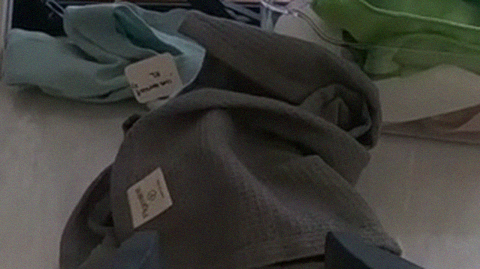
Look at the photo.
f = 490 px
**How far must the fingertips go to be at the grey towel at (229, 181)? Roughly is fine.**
6 in

